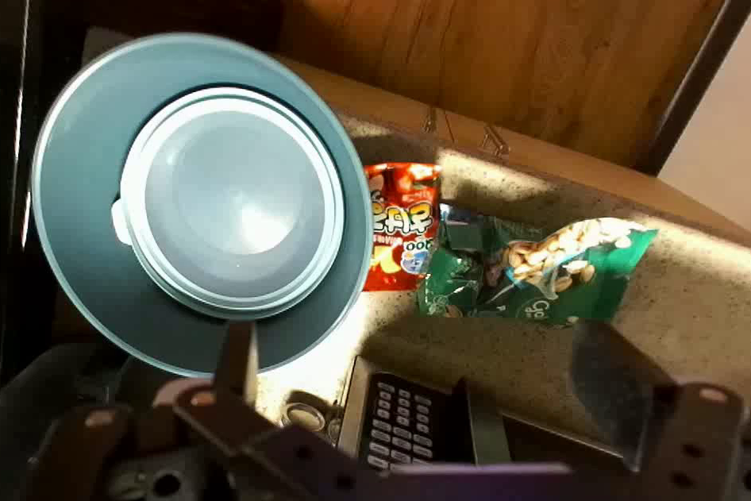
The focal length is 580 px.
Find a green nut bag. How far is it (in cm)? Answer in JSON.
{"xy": [512, 271], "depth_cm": 50.2}
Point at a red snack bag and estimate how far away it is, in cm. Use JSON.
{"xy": [402, 181], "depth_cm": 52.6}
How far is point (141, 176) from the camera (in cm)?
54.4
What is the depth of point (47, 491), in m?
0.089
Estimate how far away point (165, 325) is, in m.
0.553
